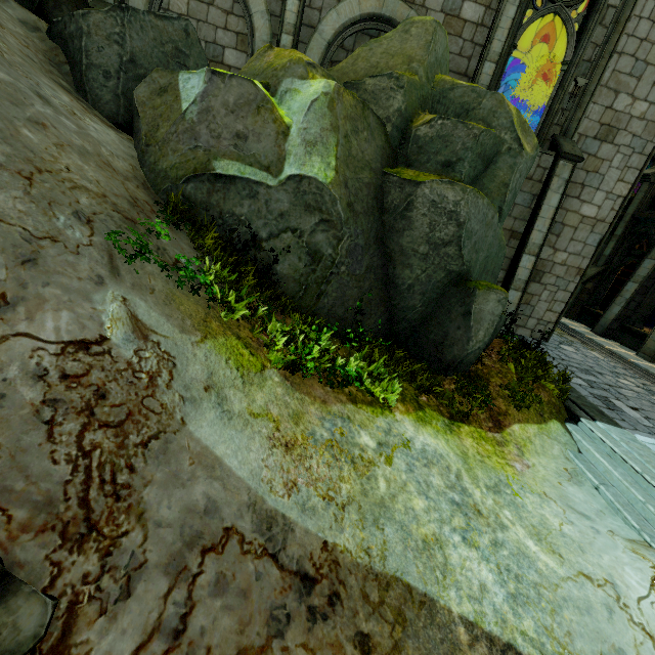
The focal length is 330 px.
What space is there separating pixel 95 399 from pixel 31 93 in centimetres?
472

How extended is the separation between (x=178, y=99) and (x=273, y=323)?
461 centimetres

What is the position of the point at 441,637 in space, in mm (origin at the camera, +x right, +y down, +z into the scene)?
(1186, 3216, 3402)

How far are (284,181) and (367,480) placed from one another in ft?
17.1

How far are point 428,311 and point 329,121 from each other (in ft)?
15.2

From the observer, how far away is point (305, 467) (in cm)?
404

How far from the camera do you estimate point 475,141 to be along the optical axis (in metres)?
7.09

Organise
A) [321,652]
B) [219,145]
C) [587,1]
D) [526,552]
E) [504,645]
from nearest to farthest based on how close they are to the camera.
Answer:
[321,652], [504,645], [526,552], [219,145], [587,1]

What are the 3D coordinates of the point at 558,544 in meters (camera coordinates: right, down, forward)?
(3.43, 3.23, 4.87)

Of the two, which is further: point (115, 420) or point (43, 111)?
point (43, 111)

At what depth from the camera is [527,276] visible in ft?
35.1

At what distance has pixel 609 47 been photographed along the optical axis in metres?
9.39

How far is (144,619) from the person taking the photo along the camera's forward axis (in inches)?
95.9

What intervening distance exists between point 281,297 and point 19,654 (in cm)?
506

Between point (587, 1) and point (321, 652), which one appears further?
point (587, 1)

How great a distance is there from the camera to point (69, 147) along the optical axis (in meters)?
4.61

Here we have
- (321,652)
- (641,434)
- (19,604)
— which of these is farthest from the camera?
(641,434)

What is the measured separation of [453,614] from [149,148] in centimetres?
828

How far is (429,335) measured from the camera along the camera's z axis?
802 cm

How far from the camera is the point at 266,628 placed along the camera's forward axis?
2791 millimetres

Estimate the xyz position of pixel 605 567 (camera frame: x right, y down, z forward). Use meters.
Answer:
(3.94, 3.40, 4.64)

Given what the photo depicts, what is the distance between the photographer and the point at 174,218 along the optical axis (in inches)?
215

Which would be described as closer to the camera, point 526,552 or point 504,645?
point 504,645
